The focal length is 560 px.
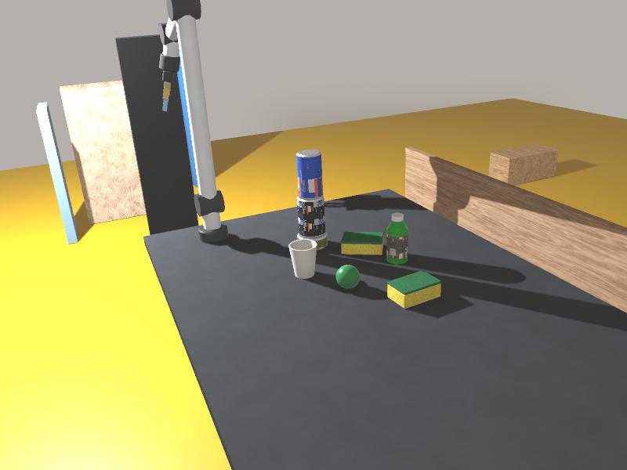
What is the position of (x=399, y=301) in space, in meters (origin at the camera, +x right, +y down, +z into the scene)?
(0.190, 0.149, 1.243)

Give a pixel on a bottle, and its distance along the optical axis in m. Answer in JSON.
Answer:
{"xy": [397, 240], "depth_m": 1.413}

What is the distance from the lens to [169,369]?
2.127m

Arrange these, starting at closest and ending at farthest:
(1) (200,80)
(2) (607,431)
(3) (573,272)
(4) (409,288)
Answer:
(2) (607,431)
(4) (409,288)
(3) (573,272)
(1) (200,80)

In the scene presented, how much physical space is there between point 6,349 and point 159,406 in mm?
838

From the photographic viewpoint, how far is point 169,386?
79.91 inches

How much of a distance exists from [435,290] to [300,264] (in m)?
0.330

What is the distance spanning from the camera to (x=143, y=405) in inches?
76.42

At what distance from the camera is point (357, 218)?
1.749 metres

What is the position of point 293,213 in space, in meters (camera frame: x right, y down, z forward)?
(-0.065, -0.070, 1.824)

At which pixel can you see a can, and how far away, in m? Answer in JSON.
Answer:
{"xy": [311, 217], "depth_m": 1.512}

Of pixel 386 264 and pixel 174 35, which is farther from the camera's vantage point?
pixel 174 35

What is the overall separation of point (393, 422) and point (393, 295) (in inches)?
15.51

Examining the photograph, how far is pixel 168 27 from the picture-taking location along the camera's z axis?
5.475 ft

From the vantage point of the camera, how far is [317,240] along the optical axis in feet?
5.025

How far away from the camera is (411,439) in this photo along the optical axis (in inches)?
34.23

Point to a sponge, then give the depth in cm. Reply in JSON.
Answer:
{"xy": [362, 243], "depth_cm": 148.8}

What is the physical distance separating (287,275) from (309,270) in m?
0.066

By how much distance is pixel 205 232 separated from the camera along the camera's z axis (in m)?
1.622

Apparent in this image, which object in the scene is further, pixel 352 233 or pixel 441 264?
pixel 352 233
